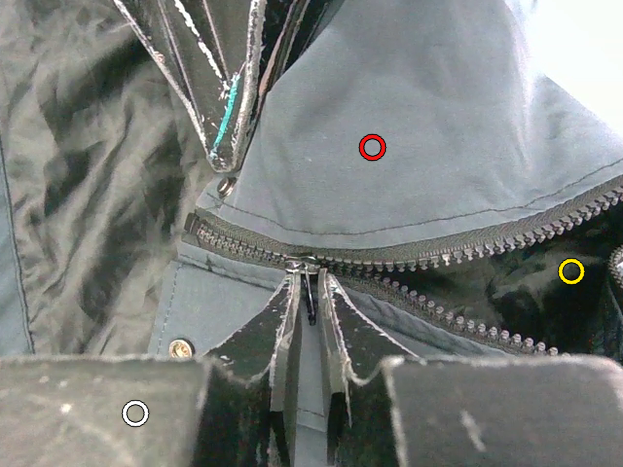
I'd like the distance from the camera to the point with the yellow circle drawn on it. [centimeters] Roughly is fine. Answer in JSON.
{"answer_cm": 21}

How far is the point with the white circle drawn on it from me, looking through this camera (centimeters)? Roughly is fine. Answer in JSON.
{"answer_cm": 3}

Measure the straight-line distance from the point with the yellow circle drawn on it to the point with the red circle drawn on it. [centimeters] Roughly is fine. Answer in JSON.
{"answer_cm": 14}

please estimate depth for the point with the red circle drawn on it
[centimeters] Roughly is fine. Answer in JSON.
{"answer_cm": 14}

